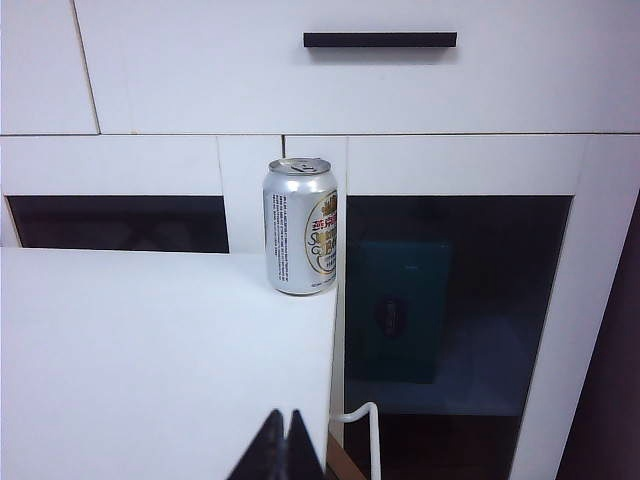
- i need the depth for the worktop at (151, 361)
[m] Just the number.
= 0.328
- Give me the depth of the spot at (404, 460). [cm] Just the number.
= 73.5
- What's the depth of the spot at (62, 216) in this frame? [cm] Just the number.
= 54.2
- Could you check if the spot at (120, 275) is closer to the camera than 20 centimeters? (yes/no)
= No.
